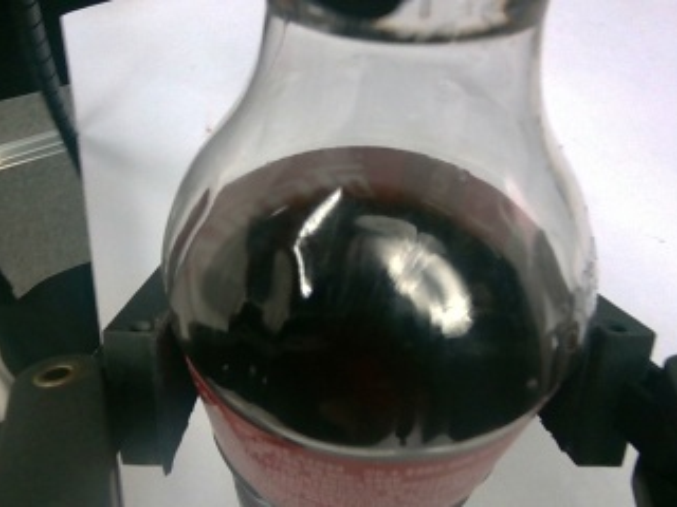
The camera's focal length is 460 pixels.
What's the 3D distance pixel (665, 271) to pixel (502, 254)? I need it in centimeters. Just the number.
20.4
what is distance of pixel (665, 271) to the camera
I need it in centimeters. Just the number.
22.2
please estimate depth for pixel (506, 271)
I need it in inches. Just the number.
2.5
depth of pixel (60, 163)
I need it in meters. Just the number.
1.259
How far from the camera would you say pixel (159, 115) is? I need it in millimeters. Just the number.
302
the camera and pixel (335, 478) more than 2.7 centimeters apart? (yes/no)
Yes
